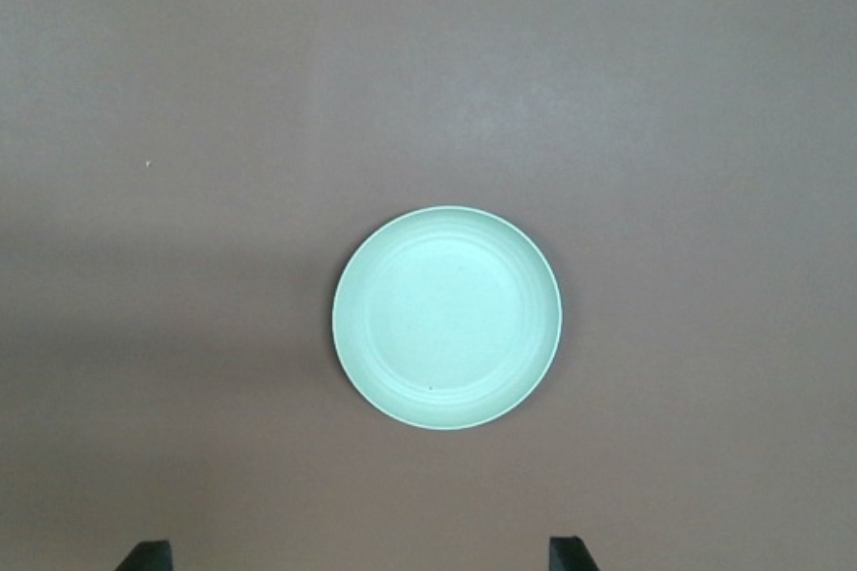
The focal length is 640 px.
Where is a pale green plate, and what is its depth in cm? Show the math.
Pixel: (449, 298)
Edge pixels: (366, 398), (527, 237)
Span in the image = sqrt((527 - 366)^2 + (398 - 237)^2) = 228 px
True span ≈ 22.7 cm
Depth = focal length * true span / span in the image = 640 * 22.7 / 228 = 63.7 cm
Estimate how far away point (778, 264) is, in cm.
64.1
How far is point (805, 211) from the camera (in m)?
0.63
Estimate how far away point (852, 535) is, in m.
0.71
